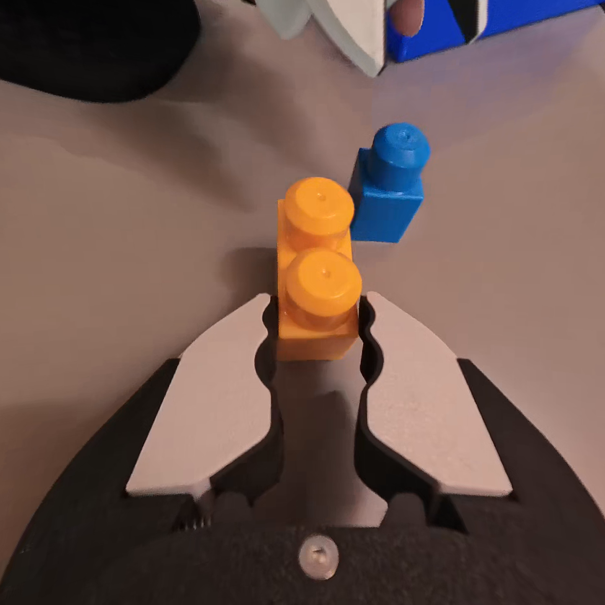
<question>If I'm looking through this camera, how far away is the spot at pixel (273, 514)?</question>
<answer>0.140 meters</answer>
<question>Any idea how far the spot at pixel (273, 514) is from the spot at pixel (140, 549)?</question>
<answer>0.105 meters</answer>
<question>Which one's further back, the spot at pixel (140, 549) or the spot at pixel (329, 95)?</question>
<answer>the spot at pixel (329, 95)</answer>
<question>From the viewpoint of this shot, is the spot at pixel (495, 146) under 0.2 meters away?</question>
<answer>no</answer>
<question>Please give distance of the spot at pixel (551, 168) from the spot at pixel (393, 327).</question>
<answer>0.222 meters</answer>
